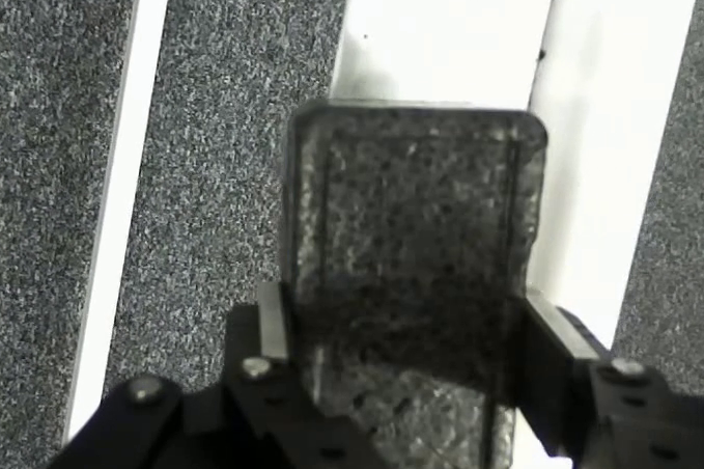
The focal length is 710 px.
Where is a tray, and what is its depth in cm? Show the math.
Pixel: (419, 227)
Endpoints: (282, 277), (513, 301)
Size in the image = sqrt((513 - 282)**2 + (301 - 277)**2) = 232 px
Actual size ~ 5.1 cm
Depth = focal length * actual size / size in the image = 710 * 5.1 / 232 = 15.6 cm
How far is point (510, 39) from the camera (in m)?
0.200
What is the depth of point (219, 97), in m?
0.972
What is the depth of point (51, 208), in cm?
91.1
